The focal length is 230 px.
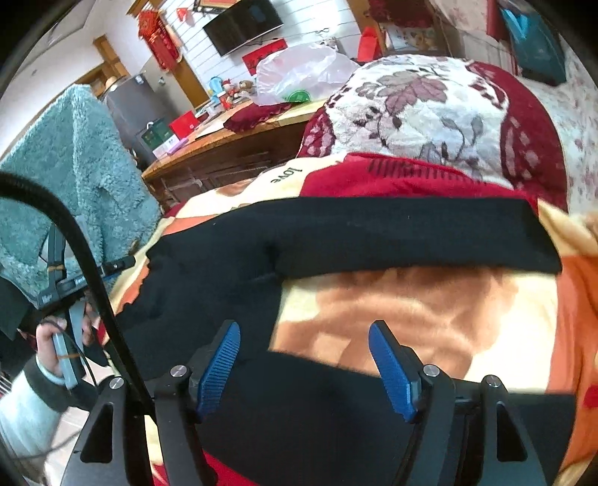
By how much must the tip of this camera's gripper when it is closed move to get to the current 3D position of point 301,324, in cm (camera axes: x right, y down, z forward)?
(0.0, 1.6, 7.2)

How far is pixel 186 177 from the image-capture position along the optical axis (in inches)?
41.55

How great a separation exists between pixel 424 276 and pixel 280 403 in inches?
5.99

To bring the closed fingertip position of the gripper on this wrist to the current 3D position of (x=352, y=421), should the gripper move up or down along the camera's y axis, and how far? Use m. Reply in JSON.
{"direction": "down", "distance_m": 0.070}

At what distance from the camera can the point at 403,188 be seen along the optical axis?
0.241 m

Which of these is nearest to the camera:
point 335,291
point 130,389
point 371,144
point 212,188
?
point 130,389

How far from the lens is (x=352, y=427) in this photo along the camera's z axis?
12.6 cm

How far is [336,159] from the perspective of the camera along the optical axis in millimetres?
338

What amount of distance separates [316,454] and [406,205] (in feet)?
0.777

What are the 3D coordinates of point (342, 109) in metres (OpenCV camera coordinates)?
(0.077, -0.290, 0.353)

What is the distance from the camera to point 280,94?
559mm

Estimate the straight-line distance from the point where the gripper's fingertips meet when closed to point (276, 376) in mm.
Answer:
61

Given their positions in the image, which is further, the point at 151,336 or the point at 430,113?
the point at 430,113

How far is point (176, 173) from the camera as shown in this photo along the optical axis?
1.057 meters

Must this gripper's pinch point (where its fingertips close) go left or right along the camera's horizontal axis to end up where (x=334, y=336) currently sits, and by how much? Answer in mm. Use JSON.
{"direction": "right", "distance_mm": 27}

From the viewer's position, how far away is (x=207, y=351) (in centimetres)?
8.4

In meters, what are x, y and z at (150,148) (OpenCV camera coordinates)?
(-1.107, -0.861, 1.270)

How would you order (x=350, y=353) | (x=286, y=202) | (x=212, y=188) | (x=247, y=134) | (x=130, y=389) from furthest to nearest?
(x=212, y=188) > (x=247, y=134) > (x=286, y=202) > (x=350, y=353) > (x=130, y=389)

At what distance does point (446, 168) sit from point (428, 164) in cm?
2.7

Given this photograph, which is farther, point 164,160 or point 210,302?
point 164,160

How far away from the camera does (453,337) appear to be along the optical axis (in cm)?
14.3

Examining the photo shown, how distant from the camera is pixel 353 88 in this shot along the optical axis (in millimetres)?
354

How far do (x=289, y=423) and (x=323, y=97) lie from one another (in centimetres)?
76.9

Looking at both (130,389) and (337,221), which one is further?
(337,221)

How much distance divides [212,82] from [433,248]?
8.371ft

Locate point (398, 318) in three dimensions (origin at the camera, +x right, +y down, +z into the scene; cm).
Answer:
(7.8, 4.2, 17.0)

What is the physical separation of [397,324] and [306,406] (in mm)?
93
